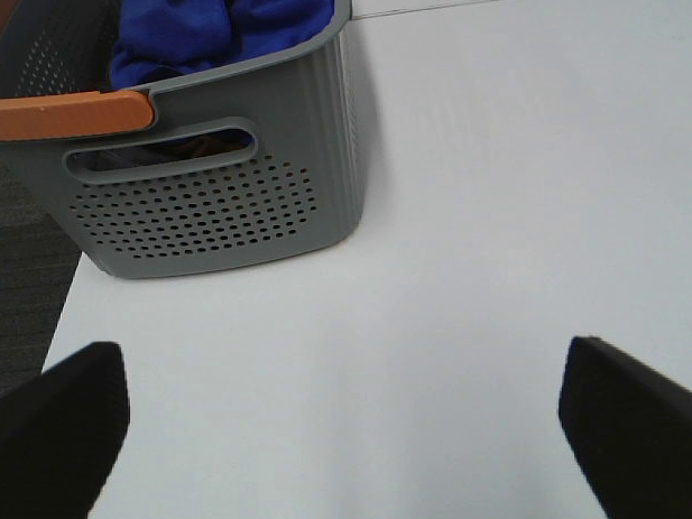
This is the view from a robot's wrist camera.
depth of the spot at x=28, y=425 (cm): 8.6
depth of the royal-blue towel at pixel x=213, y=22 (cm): 52.5
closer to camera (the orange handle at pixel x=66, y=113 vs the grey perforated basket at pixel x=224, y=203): orange handle
